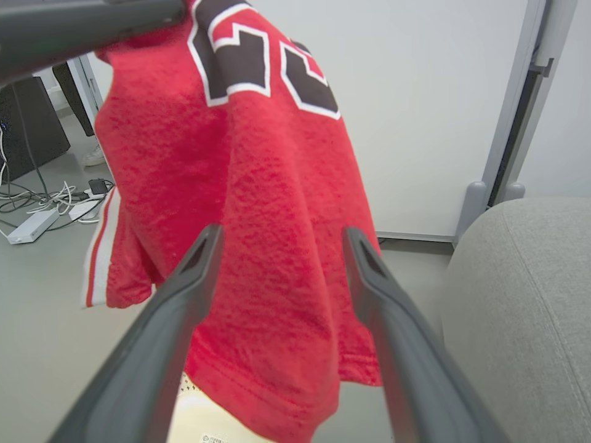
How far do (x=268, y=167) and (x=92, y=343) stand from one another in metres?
0.79

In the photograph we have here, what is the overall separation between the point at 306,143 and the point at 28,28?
0.326ft

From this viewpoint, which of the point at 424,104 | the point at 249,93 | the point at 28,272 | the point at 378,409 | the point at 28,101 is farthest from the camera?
the point at 28,101

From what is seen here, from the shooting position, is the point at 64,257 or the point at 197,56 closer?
the point at 197,56

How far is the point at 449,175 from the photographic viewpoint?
2.303ft

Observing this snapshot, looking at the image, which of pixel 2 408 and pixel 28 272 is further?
pixel 28 272

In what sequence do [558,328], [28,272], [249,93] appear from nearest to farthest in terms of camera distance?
[249,93]
[558,328]
[28,272]

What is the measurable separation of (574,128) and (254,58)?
2.491 feet

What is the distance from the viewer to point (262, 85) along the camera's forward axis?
10.9 cm

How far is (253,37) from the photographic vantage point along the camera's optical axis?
0.11m

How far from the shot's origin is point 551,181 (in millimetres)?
662

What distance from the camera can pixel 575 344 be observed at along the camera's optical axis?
0.817 ft

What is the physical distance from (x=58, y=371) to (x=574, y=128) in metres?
1.19

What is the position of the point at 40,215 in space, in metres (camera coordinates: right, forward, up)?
(-1.023, 1.139, 0.023)

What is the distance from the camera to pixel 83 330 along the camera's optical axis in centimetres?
69.8

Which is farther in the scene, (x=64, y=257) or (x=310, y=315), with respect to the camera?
(x=64, y=257)

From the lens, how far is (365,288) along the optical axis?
8.0 centimetres

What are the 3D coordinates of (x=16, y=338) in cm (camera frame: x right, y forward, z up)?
(-68.9, 69.0, -28.9)

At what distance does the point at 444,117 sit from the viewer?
2.082ft

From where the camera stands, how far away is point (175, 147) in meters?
0.12

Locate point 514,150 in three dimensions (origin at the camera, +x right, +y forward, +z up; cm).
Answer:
(46.9, 64.4, 15.3)

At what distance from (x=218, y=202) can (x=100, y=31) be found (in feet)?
0.24

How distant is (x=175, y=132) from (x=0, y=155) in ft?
6.54
